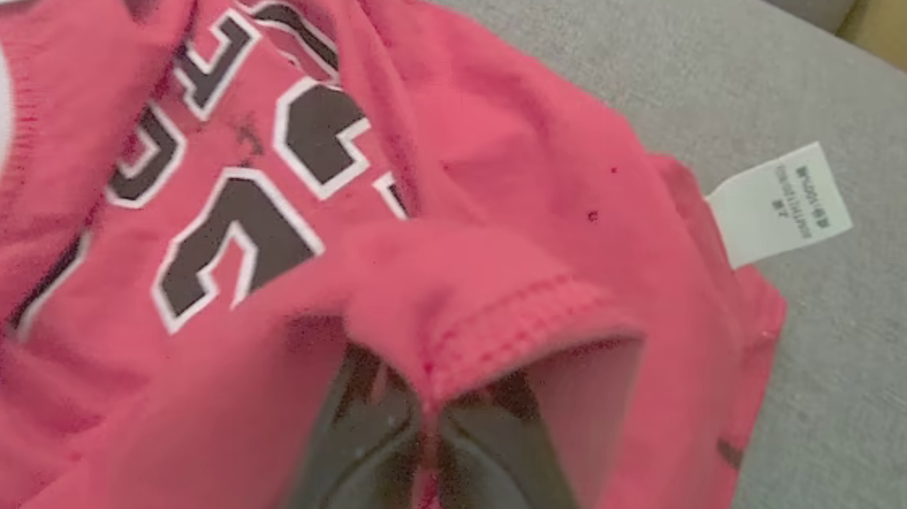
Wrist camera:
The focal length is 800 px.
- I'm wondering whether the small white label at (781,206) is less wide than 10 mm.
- No
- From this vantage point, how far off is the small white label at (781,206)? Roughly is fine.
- 21 cm
